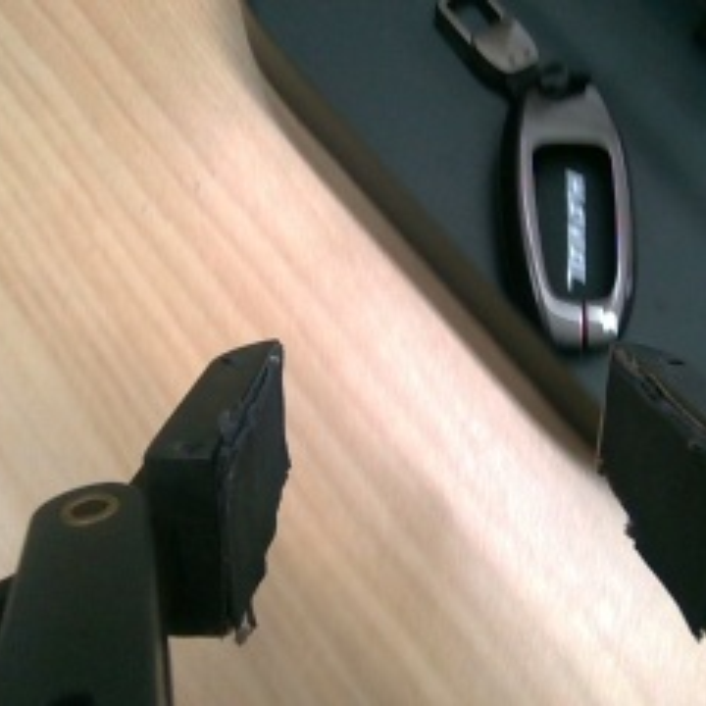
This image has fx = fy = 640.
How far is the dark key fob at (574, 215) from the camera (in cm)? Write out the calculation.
True span ≈ 3.9 cm
Opposite edges: (506, 221), (632, 210)
Span in pixels = √((632 − 506)² + (221 − 210)²) = 126 px
Distance = focal length × true span / span in pixels = 640 × 3.9 / 126 = 19.8 cm
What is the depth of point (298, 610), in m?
0.176
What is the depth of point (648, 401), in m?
0.086
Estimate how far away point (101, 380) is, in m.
0.191
